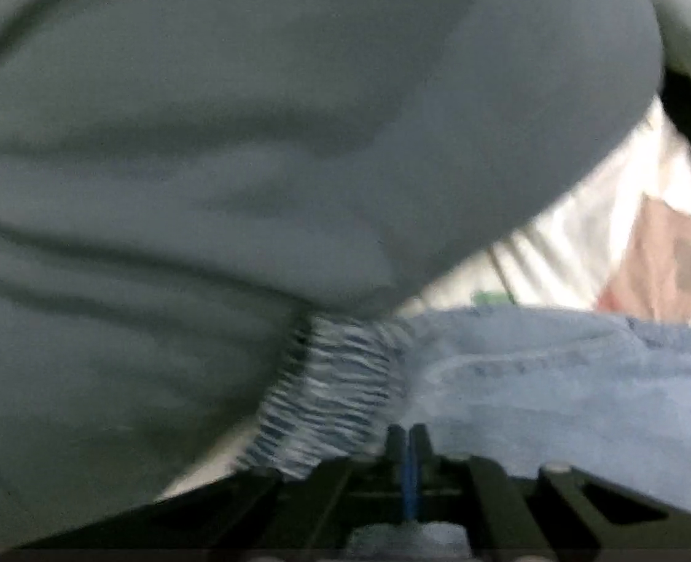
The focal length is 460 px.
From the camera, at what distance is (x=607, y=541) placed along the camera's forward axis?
0.178 ft

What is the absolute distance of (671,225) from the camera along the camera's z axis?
0.837 feet

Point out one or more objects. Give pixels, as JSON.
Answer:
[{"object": "striped blue-and-white cuff", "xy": [329, 387]}, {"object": "large grey-green cloth", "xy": [220, 110]}]

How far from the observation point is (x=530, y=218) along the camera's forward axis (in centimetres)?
25.1

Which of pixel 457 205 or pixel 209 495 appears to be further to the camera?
pixel 457 205

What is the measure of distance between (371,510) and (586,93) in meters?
0.243

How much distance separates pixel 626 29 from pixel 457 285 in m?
0.206

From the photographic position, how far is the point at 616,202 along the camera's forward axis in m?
0.265

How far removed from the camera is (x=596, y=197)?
26.9 centimetres

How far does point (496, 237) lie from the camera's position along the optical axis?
0.806ft

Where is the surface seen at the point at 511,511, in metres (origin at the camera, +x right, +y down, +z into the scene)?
(0.029, 0.041, 0.070)

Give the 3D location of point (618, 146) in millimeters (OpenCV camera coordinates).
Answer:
(185, -99, 264)

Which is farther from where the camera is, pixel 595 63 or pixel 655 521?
pixel 595 63

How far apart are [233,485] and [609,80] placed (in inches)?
11.05

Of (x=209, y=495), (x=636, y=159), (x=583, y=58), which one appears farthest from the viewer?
(x=636, y=159)

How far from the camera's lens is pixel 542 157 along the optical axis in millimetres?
229

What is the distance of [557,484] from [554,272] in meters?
0.221

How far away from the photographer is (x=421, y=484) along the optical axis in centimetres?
9.3
